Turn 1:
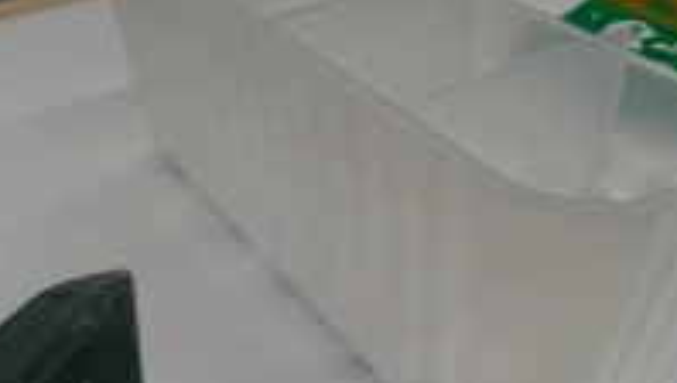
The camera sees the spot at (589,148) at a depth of 27.0 cm.
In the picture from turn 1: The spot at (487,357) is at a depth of 15.4 cm.
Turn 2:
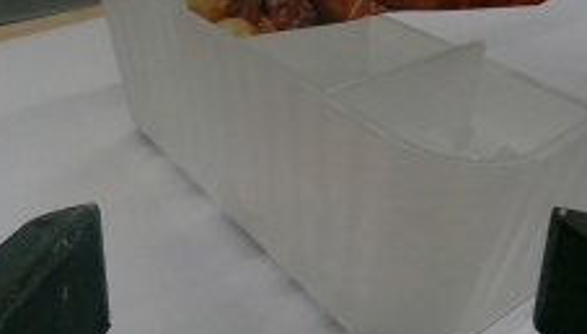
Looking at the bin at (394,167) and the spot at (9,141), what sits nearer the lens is the bin at (394,167).
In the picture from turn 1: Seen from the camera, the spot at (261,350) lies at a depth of 21.9 cm.
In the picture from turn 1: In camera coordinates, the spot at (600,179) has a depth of 27.2 cm.
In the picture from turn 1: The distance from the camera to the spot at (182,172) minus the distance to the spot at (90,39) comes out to -10.9 cm.
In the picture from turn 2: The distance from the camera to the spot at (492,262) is 16.2 cm.
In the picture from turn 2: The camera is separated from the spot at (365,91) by 23.4 cm.
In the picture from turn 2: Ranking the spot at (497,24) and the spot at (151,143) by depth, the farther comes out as the spot at (497,24).
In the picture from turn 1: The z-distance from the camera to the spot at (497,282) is 14.0 cm.
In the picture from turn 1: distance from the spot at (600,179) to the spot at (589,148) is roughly 1.2 cm
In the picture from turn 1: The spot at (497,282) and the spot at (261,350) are 10.0 cm apart.
